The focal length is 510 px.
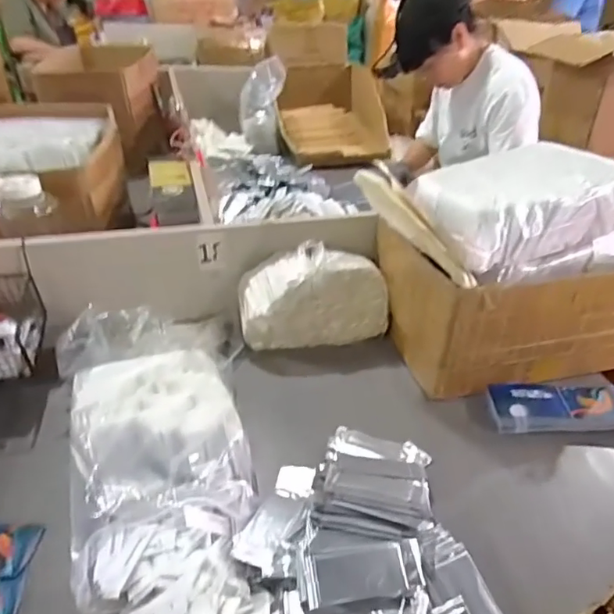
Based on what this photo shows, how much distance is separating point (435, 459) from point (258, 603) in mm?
319

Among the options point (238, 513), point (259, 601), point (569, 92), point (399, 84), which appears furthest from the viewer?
point (399, 84)

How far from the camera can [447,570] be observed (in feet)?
1.751

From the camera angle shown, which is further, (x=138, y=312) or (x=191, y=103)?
(x=191, y=103)

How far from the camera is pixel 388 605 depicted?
1.611 ft

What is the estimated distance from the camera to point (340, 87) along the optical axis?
6.928 feet

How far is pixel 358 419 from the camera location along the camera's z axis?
0.795m

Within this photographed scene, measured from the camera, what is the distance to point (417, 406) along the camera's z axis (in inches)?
31.74

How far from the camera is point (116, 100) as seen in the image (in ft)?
5.491

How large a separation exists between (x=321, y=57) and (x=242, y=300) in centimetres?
161.5

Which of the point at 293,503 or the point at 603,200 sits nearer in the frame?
the point at 293,503

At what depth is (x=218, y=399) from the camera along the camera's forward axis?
69.1 centimetres

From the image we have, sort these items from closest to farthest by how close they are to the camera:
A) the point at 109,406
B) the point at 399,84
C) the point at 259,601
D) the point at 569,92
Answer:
the point at 259,601 → the point at 109,406 → the point at 569,92 → the point at 399,84

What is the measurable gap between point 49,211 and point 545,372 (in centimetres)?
90.7

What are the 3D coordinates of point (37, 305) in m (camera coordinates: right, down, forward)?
(-0.435, 0.002, 0.866)

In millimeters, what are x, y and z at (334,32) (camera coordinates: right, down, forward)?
(121, -1105, 2166)

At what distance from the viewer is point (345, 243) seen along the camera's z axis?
3.103 ft

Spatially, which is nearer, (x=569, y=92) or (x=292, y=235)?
(x=292, y=235)

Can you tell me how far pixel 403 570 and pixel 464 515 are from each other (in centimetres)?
17.1

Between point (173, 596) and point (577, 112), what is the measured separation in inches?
81.01

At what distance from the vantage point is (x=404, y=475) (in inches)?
26.32

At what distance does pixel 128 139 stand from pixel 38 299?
0.954m

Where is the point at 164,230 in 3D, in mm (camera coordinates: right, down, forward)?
(-235, -124, 887)
